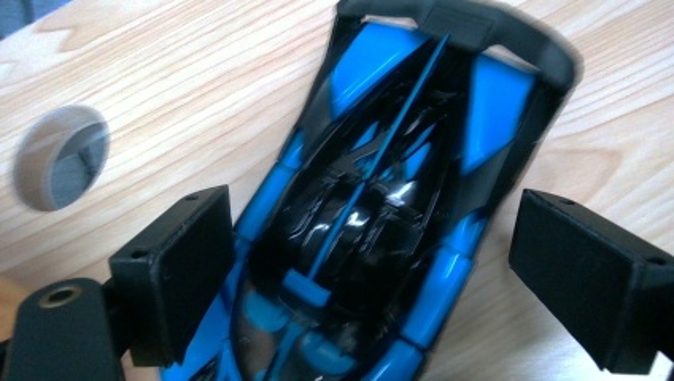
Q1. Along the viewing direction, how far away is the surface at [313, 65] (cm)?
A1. 13.8

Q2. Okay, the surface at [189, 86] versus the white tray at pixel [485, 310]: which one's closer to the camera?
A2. Not found.

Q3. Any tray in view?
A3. No.

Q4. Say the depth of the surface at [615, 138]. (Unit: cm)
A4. 10.8

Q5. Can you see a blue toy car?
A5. Yes.

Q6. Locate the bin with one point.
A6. No bin in this image.

